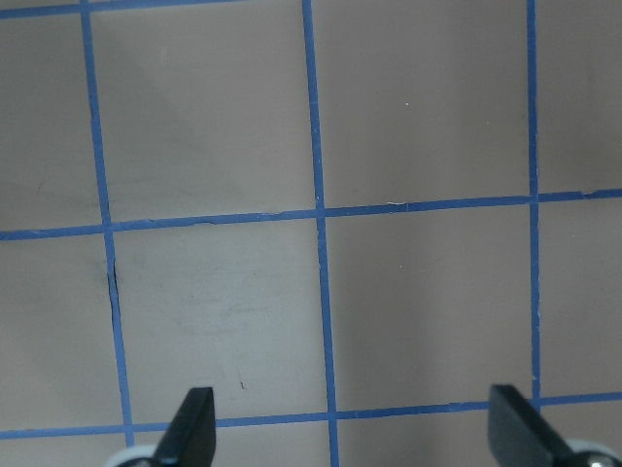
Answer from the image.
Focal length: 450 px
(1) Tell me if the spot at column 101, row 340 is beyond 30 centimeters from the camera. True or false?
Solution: true
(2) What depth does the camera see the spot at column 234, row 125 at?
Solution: around 49.5 centimeters
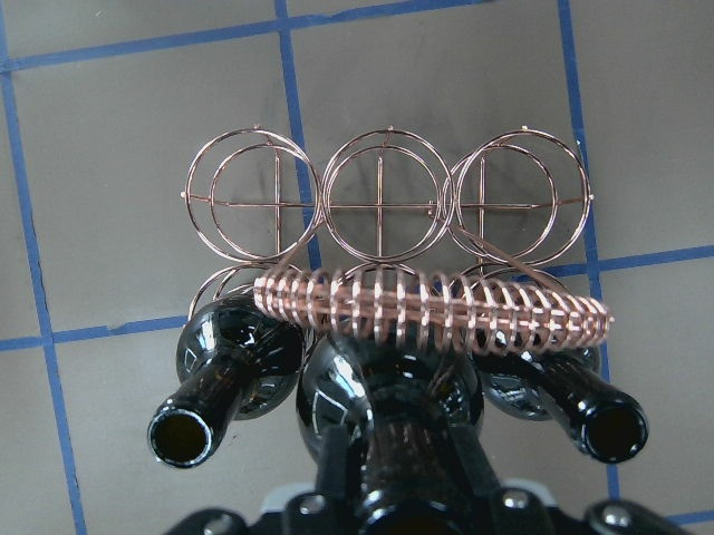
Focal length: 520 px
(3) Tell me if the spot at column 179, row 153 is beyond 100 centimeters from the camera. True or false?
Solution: false
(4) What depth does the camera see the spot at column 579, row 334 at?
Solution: around 13.1 centimeters
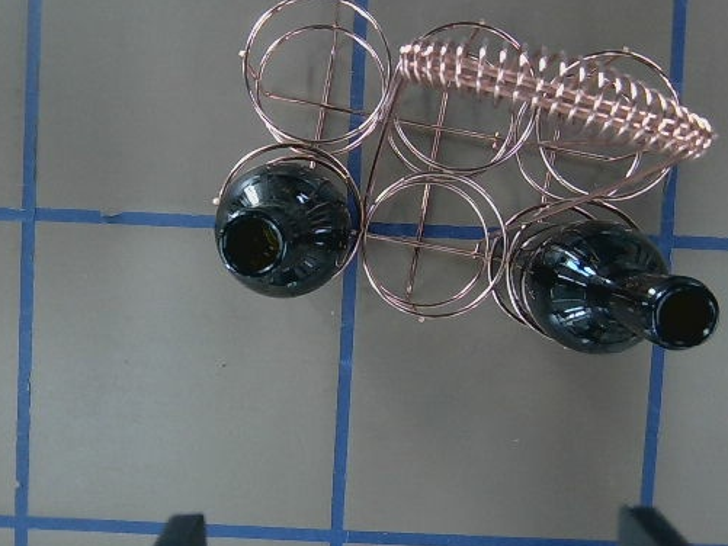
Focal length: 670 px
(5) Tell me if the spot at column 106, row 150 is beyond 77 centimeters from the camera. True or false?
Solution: false
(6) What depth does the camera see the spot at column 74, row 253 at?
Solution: around 50.6 centimeters
